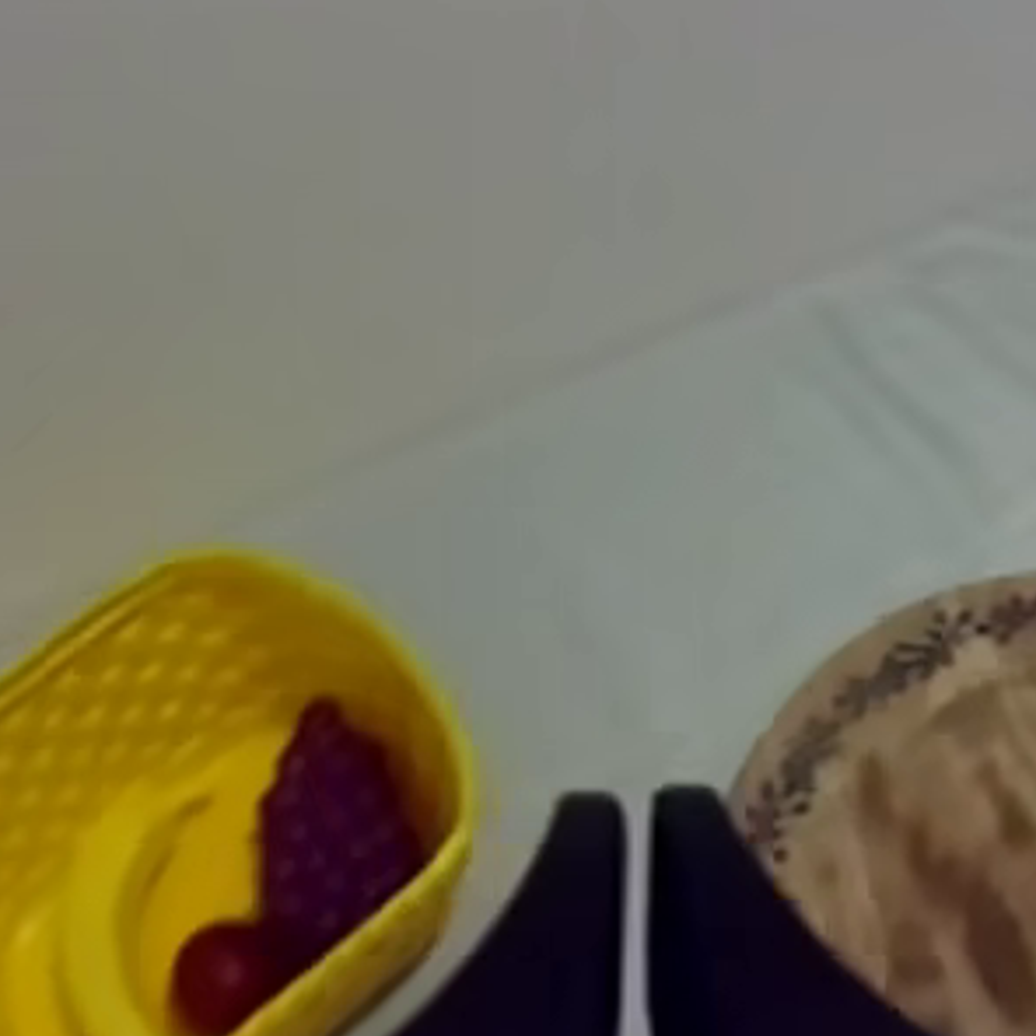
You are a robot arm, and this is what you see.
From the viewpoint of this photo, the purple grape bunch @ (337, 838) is fifty-one centimetres away.
